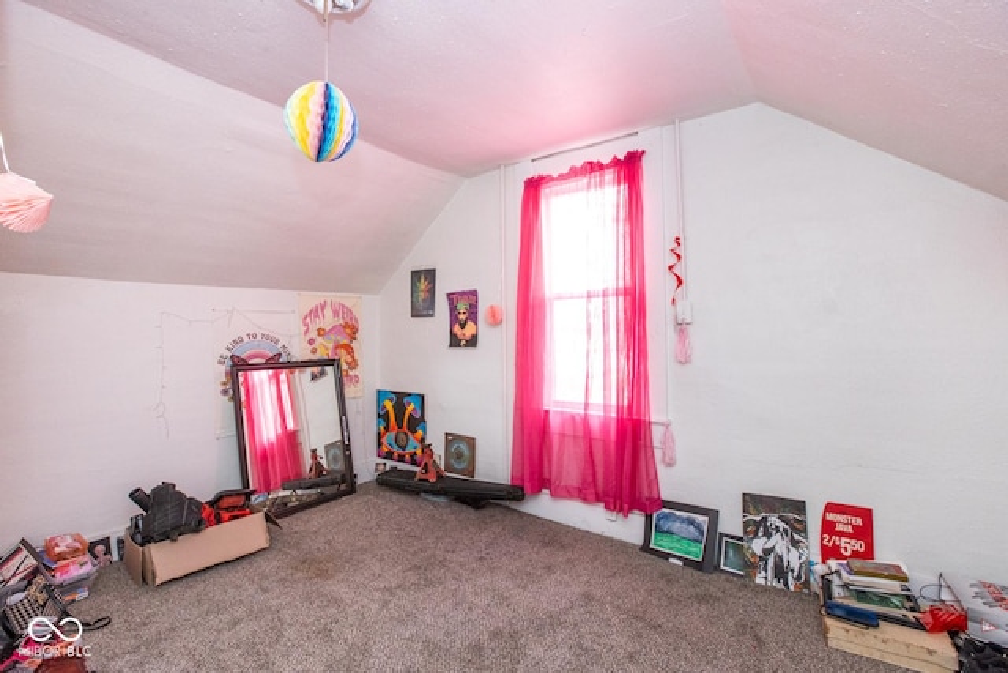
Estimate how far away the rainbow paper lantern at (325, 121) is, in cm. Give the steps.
Opposite edges: (320, 80), (320, 163)
True size ≈ 24.0 cm
Apparent size = 163 - 80 = 83 px
Focal length ≈ 450 px
Depth = focal length × true size / apparent size = 450 × 24.0 / 83 = 130.1 cm
